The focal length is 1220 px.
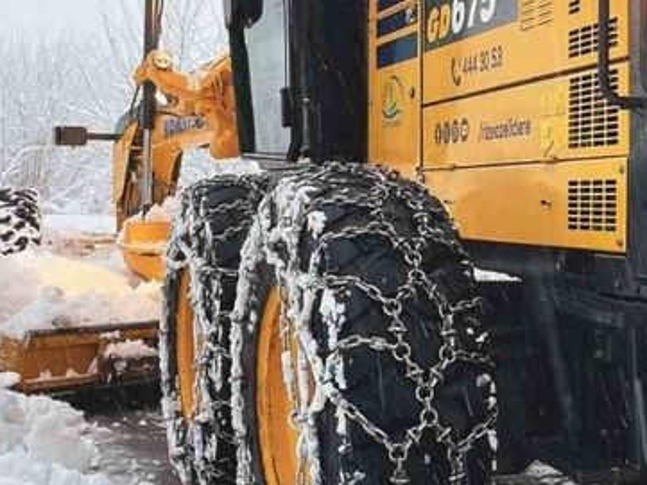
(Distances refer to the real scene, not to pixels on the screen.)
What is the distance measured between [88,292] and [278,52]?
2.35m

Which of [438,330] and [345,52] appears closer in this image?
[438,330]

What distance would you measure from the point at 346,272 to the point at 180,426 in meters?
2.12

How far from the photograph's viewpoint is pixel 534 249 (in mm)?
3817

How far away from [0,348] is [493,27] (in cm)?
384

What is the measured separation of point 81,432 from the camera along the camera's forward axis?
6.35 metres

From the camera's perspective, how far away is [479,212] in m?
4.02

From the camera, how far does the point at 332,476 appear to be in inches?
128

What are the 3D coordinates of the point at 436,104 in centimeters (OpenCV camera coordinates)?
(40, -49, 432)

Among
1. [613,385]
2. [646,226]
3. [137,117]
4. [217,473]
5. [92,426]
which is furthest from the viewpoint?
[137,117]

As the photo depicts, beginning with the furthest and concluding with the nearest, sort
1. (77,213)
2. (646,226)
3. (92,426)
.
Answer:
(77,213) > (92,426) > (646,226)

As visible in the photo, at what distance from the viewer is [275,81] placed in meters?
5.51

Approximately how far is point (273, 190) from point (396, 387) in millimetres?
982

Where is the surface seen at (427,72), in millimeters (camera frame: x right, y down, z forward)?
(376, -615, 4377)

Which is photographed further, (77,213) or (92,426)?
(77,213)

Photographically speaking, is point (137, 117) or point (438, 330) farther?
point (137, 117)

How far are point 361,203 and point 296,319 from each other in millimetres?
381

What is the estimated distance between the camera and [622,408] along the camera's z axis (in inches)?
143

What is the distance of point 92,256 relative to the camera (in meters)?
8.54

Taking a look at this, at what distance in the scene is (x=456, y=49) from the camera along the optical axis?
13.5 feet

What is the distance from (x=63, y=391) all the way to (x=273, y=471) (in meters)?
3.03

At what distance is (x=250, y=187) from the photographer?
515cm

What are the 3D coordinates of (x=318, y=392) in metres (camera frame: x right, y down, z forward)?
(-0.01, 0.41, 3.31)
